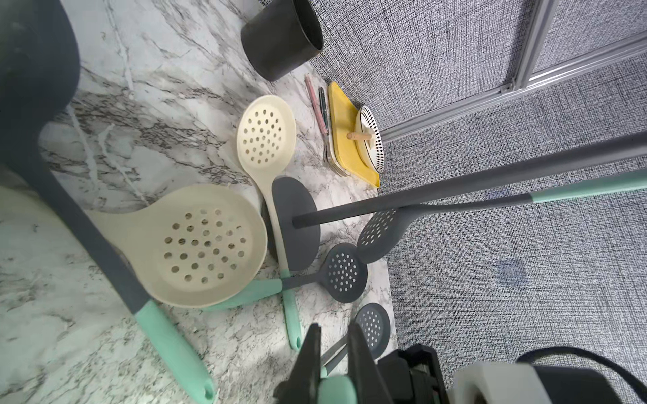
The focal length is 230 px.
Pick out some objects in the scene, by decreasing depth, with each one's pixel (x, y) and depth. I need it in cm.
- white bowl: [370, 151], 75.0 cm
- yellow tray: [343, 113], 61.4 cm
- gray slotted spoon: [341, 273], 42.5 cm
- black cup: [286, 34], 30.0 cm
- cream slotted spoon: [266, 134], 29.3 cm
- gray ladle: [384, 230], 28.8 cm
- cream slotted spoon: [197, 245], 20.1 cm

